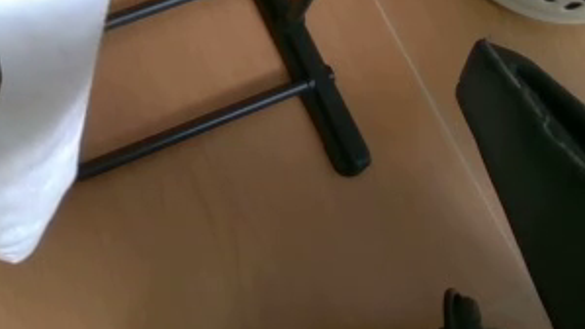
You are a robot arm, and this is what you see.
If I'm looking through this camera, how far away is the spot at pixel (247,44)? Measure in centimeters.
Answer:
81.0 centimeters
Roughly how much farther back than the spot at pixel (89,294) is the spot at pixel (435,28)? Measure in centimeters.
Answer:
17.2 centimeters
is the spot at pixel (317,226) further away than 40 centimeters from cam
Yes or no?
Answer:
yes
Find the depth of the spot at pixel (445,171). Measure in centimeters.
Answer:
82.8 centimeters
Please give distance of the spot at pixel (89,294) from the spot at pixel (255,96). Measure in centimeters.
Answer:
30.0 centimeters
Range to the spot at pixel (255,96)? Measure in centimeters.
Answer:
77.9 centimeters
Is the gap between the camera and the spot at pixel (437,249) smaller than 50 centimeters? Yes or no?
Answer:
no
